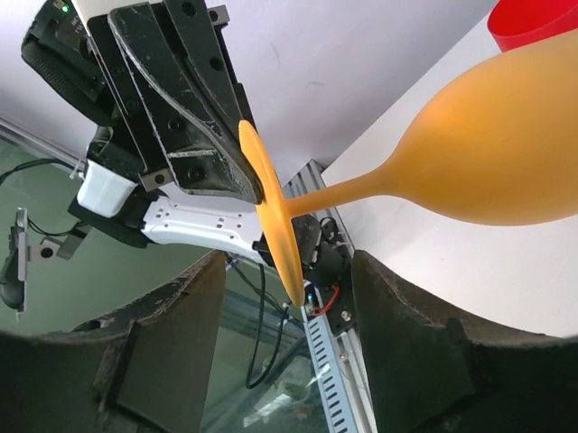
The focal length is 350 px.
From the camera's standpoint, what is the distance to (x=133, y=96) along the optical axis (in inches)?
7.59

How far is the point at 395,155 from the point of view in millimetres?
147

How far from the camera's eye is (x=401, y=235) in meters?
0.50

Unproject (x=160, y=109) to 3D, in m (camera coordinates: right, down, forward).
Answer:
(-0.073, -0.059, 0.194)

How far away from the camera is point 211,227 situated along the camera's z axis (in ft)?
1.63

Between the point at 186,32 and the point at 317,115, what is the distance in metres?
0.57

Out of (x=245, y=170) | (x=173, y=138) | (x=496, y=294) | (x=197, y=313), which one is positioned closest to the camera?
(x=197, y=313)

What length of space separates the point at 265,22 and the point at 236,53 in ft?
0.25

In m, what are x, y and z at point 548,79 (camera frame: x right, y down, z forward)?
(0.094, -0.050, 0.127)

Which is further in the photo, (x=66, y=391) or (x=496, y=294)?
(x=496, y=294)

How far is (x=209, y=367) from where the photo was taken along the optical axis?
0.12 m

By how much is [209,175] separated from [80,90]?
13.6 cm

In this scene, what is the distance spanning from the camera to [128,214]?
1.689 ft

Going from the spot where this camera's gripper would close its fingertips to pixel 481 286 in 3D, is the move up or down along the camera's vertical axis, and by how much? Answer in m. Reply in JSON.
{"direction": "down", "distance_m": 0.061}

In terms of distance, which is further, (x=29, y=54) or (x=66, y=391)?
(x=29, y=54)

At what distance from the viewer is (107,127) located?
308mm

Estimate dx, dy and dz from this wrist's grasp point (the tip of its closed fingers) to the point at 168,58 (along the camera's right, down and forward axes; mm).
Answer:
(-60, -97, 27)

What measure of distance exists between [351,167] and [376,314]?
582 millimetres

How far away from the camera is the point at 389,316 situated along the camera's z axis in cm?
9.2

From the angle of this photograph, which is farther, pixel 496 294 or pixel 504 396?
pixel 496 294

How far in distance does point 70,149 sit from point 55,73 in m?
0.51

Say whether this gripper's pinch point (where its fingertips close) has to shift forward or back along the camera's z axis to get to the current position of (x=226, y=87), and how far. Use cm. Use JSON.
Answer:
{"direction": "forward", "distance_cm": 3.1}

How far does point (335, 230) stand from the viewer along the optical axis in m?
0.59

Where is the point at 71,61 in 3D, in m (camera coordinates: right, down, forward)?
(-0.152, -0.107, 0.241)

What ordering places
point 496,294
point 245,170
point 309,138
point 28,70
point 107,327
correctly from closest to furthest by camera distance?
1. point 107,327
2. point 245,170
3. point 496,294
4. point 28,70
5. point 309,138

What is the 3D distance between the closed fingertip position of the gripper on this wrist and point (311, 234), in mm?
329
